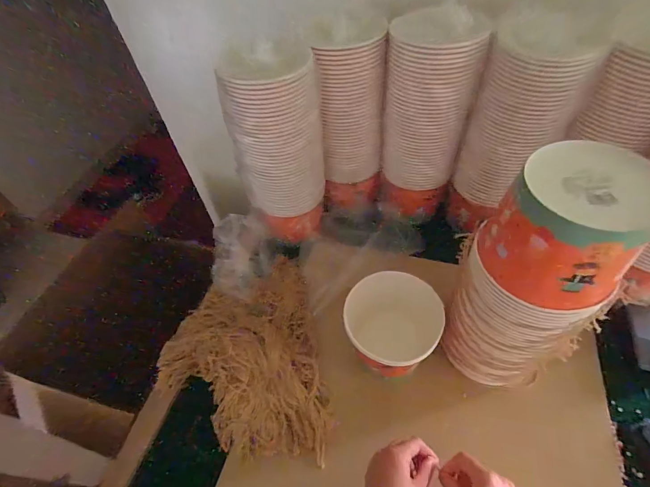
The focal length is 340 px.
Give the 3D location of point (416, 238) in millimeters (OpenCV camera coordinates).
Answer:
(202, -11, 756)

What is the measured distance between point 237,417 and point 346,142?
58.0cm

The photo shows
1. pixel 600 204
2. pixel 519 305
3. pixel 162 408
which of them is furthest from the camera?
pixel 162 408

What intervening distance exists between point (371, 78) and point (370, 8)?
140 mm

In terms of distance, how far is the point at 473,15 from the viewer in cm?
58.1

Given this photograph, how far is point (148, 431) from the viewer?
0.624 meters

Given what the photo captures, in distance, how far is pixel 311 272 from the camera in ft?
2.540

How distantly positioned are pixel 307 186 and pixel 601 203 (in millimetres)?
523

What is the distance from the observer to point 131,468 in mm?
584

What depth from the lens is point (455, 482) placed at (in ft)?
1.309

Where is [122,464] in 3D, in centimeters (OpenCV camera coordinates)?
(-34.0, 37.2, 57.6)

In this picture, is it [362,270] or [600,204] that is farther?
[362,270]

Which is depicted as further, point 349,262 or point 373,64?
point 349,262

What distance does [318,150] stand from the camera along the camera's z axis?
0.698m

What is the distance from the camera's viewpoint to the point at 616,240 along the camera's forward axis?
12.94 inches

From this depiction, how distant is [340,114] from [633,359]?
0.696 metres

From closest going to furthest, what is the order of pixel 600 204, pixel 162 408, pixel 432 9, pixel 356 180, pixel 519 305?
pixel 600 204 < pixel 519 305 < pixel 432 9 < pixel 162 408 < pixel 356 180

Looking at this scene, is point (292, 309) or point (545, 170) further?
point (292, 309)

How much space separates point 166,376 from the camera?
65.9cm

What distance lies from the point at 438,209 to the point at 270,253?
15.53 inches

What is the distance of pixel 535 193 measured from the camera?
33.9 cm

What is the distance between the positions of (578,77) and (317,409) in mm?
695

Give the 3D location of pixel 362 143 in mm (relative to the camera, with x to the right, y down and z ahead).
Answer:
(81, -217, 743)
